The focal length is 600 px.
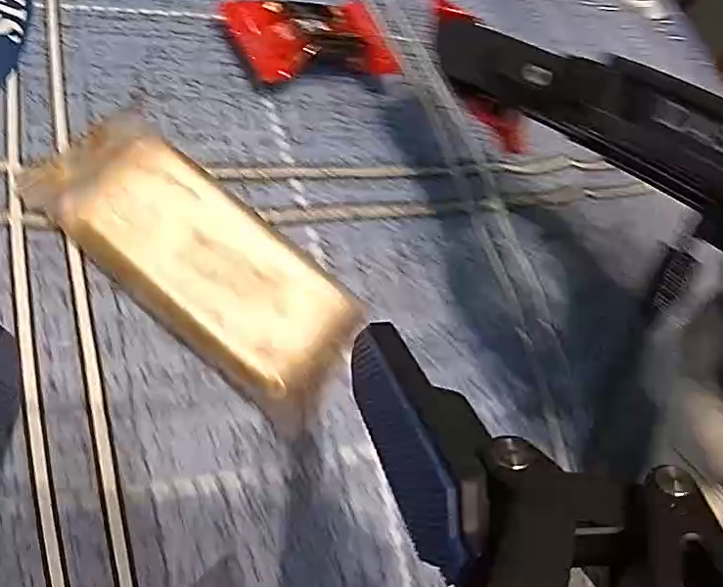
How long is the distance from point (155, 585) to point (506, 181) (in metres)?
0.19

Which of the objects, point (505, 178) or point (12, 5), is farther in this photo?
point (505, 178)

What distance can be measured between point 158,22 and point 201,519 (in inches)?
6.31

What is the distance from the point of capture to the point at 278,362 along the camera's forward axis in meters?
0.15

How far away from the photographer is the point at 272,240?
16.0cm

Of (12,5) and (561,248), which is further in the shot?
(561,248)

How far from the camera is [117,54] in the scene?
0.559 feet

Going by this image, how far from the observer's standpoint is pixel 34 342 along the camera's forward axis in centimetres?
12.5

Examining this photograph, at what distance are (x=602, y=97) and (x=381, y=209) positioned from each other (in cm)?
9.0

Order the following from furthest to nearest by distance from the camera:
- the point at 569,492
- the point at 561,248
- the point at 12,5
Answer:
the point at 561,248
the point at 12,5
the point at 569,492

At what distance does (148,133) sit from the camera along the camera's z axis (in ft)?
0.53

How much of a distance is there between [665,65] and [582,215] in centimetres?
28.4

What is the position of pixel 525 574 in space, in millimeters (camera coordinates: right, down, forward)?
(22, 34, 66)

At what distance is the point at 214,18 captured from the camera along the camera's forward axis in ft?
0.65

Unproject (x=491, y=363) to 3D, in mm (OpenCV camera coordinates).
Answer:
(43, 24, 195)

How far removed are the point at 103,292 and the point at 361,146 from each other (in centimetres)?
10.5

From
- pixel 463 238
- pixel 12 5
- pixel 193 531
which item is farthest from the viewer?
pixel 463 238

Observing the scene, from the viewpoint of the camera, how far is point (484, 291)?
20.7cm

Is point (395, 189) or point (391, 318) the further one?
point (395, 189)

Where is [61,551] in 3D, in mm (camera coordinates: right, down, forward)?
(-59, 59, 112)

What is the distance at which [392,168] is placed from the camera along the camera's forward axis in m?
0.21

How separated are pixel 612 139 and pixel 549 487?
8.4cm

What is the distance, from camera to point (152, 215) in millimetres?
147
